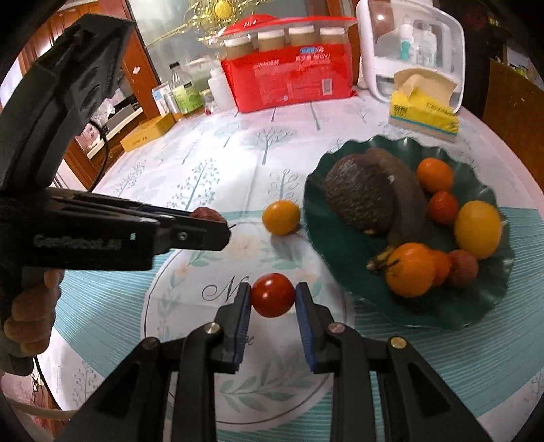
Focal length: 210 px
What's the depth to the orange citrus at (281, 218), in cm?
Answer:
18.3 centimeters
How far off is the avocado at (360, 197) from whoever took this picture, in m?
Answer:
0.145 meters
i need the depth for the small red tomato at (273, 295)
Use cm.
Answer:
11.1 centimeters
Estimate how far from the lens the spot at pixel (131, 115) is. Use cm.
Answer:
119.5 centimeters
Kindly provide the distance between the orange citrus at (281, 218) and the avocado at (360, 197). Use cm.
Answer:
7.1 centimeters
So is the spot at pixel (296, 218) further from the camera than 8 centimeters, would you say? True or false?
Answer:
true
